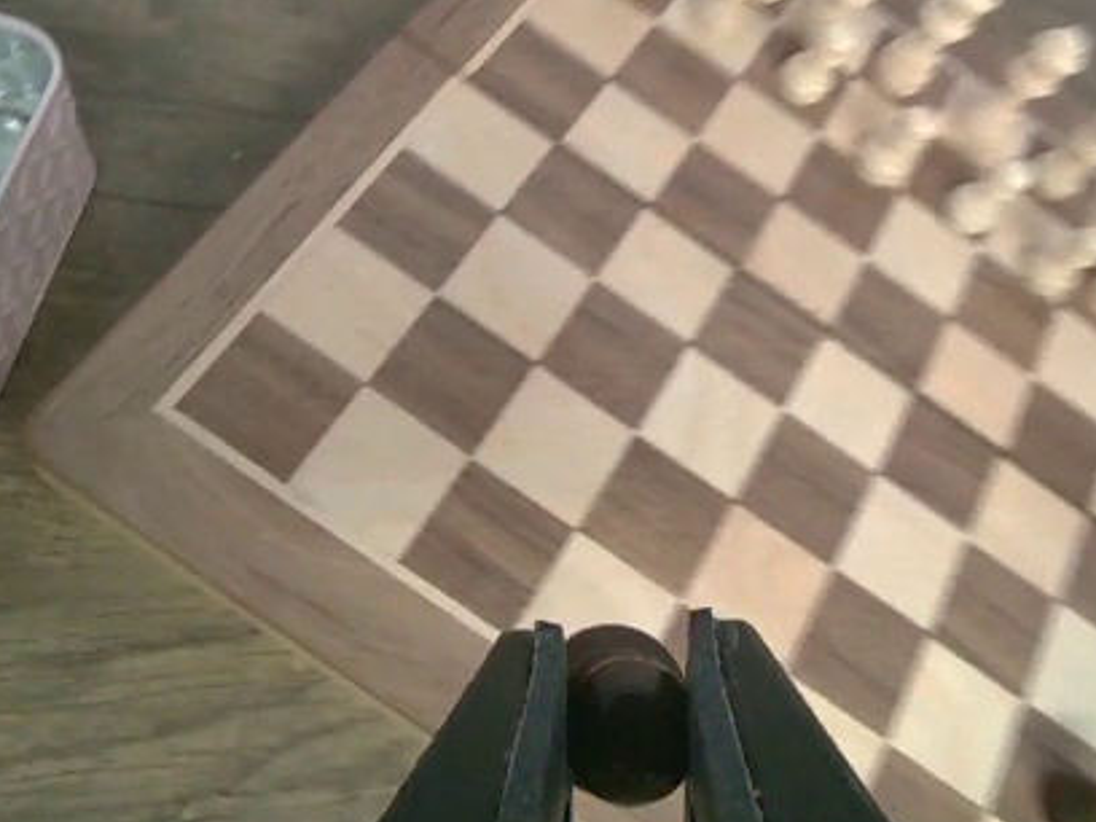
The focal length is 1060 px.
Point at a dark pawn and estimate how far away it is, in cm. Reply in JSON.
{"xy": [627, 745], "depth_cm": 9.6}
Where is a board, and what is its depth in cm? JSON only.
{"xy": [568, 337], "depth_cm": 27.2}
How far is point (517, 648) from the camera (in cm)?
8.5
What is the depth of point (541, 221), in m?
0.283
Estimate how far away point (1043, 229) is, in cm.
33.9
